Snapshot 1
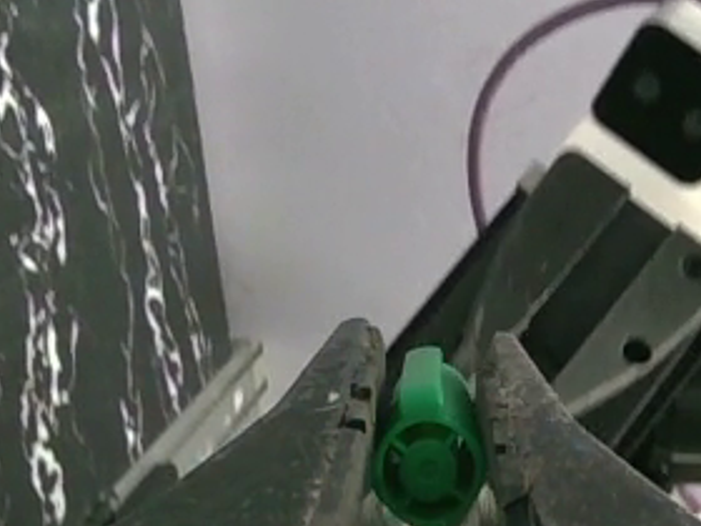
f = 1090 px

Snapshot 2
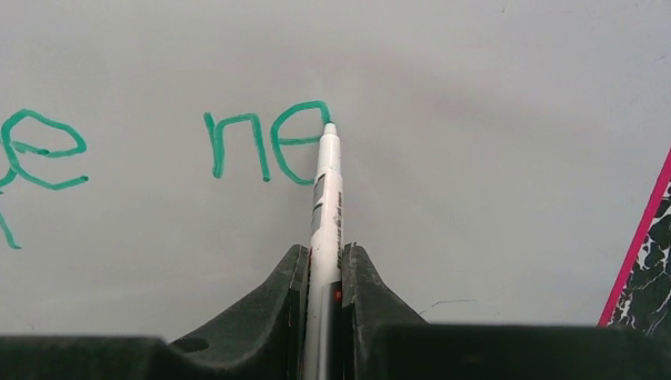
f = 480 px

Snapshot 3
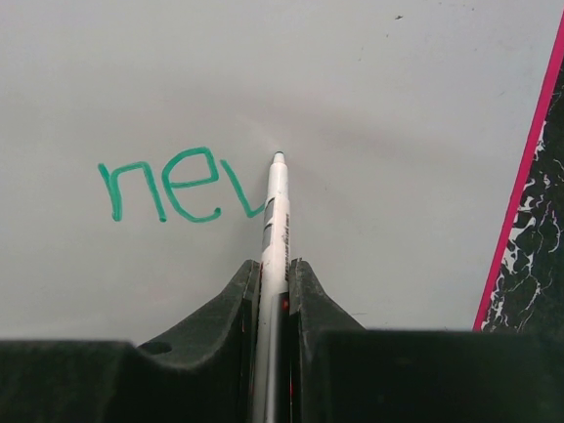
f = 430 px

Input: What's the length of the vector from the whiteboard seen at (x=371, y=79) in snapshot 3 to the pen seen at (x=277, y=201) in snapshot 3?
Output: About 7 cm
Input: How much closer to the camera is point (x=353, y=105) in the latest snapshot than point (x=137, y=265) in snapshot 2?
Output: 5 cm
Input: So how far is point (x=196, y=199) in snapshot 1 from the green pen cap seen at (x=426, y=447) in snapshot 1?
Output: About 64 cm
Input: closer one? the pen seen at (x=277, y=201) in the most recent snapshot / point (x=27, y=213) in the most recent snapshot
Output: The pen seen at (x=277, y=201) in the most recent snapshot
